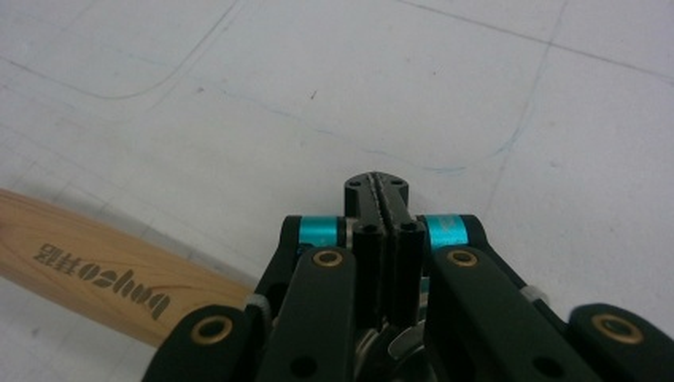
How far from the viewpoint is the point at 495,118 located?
0.126 metres

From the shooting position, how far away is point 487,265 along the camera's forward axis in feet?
0.216

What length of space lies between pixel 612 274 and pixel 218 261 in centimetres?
12.1

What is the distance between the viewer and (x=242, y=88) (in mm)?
139

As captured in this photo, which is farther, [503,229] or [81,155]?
[81,155]

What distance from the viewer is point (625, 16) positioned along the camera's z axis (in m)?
0.140

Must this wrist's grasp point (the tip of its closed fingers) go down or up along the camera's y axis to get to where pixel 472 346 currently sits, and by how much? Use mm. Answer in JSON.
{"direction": "down", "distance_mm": 17}

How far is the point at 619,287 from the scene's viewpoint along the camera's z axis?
101 millimetres

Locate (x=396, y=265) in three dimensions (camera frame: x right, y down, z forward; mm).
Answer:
(13, 16, 74)

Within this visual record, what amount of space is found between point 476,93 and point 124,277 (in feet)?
0.421

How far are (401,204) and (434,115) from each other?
59 mm

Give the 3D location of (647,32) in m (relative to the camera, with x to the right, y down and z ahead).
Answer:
(0.122, -0.062, 0.136)

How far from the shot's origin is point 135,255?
8.7cm

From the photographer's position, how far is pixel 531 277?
104mm

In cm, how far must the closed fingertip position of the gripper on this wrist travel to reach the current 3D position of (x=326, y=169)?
2.1

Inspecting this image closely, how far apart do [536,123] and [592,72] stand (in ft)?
0.110

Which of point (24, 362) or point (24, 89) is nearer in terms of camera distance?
point (24, 362)

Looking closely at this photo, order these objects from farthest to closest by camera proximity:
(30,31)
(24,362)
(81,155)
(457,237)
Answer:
(30,31)
(81,155)
(24,362)
(457,237)

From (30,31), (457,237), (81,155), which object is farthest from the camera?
(30,31)

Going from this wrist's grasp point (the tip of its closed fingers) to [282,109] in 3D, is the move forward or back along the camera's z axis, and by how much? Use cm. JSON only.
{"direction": "forward", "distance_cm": 2.2}

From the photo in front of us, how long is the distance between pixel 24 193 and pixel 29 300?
4.1 centimetres

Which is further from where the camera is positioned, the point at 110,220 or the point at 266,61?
the point at 266,61

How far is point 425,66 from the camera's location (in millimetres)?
137

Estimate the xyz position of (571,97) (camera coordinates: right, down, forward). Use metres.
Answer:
(0.087, -0.034, 0.127)

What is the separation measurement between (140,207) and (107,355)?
47mm

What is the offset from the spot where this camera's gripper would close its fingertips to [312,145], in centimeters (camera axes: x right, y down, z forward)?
(-1.8, -2.3, 1.4)

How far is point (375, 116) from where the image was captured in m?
0.129
